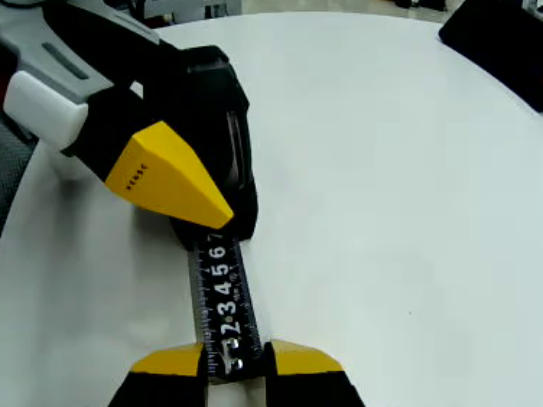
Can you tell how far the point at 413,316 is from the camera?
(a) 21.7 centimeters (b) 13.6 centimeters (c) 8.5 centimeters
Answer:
(b)
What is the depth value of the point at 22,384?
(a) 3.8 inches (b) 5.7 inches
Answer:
(a)
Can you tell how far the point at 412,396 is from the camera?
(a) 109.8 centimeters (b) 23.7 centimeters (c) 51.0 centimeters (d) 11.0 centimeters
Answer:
(d)
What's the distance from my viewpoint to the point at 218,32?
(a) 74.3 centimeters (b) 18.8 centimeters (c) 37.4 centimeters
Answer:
(c)
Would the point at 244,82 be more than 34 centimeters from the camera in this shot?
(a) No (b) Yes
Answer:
(a)
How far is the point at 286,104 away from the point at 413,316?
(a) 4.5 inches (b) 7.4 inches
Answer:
(b)
